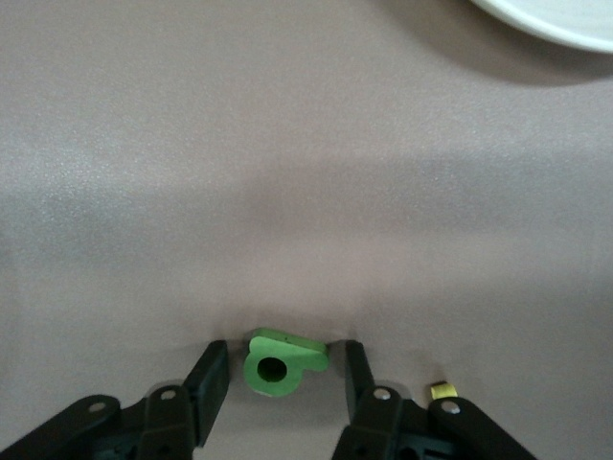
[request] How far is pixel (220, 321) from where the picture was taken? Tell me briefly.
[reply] Pixel (220, 321) appears at a camera distance of 15.2 centimetres.
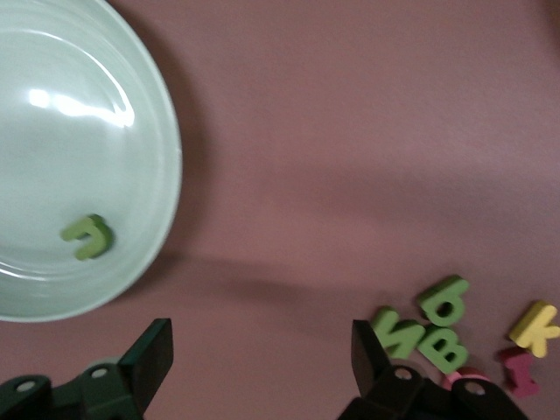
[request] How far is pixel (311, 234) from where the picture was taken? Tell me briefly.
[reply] Pixel (311, 234) appears at a camera distance of 21.6 centimetres.
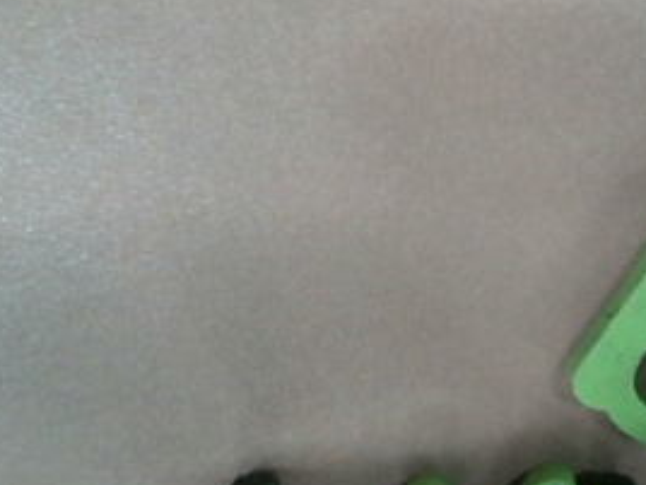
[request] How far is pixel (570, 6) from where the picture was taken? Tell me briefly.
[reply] Pixel (570, 6) appears at a camera distance of 14.0 centimetres.
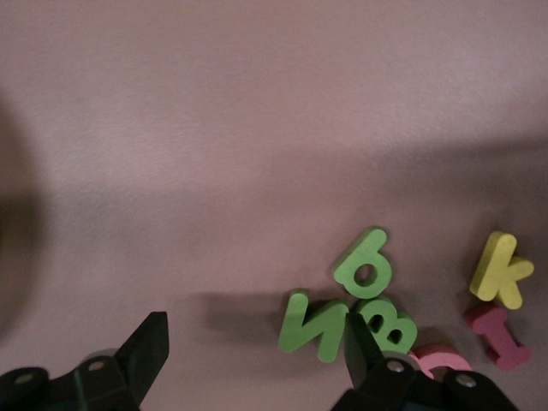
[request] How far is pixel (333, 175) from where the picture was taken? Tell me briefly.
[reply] Pixel (333, 175) appears at a camera distance of 16.0 centimetres.
